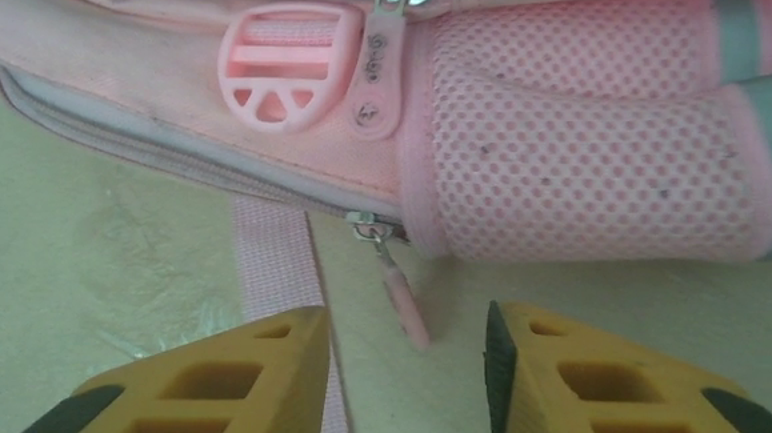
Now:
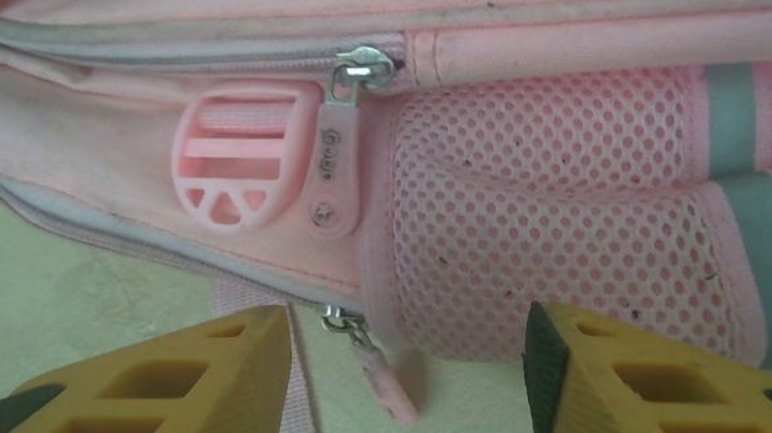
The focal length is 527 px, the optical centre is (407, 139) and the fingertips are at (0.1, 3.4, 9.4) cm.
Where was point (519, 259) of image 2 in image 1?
[555, 148]
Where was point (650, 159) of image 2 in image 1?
[666, 75]
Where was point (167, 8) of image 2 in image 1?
out of view
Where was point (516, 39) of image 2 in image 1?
out of view
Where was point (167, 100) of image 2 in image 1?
[207, 21]
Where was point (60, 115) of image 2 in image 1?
[103, 25]
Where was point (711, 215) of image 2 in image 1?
[730, 106]
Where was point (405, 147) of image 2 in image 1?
[443, 59]
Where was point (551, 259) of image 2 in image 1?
[585, 147]
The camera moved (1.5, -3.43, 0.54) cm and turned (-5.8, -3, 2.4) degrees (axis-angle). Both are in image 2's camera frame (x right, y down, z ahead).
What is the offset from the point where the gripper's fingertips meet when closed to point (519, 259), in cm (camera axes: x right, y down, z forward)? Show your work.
In image 1: (555, 148)
Lens distortion: small
Corrected for the turn = (555, 148) rotated by (5.8, 3, -2.4) degrees = (585, 87)
Disparity in y = 87 − 259 = -172 px
Pixels from centre = 87 − 139 = -52 px
Depth = (focal length × move down − pixels from centre × move ahead) ÷ disparity = (527 × (-3.43) − (-52) × 0.54) ÷ (-172) = (-1807.61 − (-28.08)) ÷ (-172) = -1779.53 ÷ (-172) = 10.3 cm
Right of the camera = (x − centre x) × depth ÷ focal length = (519 − 407) × 10.3 ÷ 527 = 2.2 cm
Down from the camera = (y − centre y) × depth ÷ focal length = (259 − 139) × 10.3 ÷ 527 = 2.3 cm
From the fingertips = (right, down, depth) − fingertips = (2.2, 2.3, 10.3) − (0.1, 3.4, 9.4) = (2.1, -1.1, 0.9) cm
Between the fingers? maybe
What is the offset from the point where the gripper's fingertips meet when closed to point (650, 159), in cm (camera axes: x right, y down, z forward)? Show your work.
In image 1: (666, 75)
Lens distortion: small
Corrected for the turn = (666, 75) rotated by (5.8, 3, -2.4) degrees = (702, 5)
Disparity in y = 5 − 159 = -154 px
Pixels from centre = 5 − 139 = -134 px
Depth = (focal length × move down − pixels from centre × move ahead) ÷ disparity = (527 × (-3.43) − (-134) × 0.54) ÷ (-154) = (-1807.61 − (-72.36)) ÷ (-154) = -1735.25 ÷ (-154) = 11.3 cm
Right of the camera = (x − centre x) × depth ÷ focal length = (650 − 407) × 11.3 ÷ 527 = 5.2 cm
Down from the camera = (y − centre y) × depth ÷ focal length = (159 − 139) × 11.3 ÷ 527 = 0.4 cm
From the fingertips = (right, down, depth) − fingertips = (5.2, 0.4, 11.3) − (0.1, 3.4, 9.4) = (5.1, -3.0, 1.9) cm
Between the fingers? no
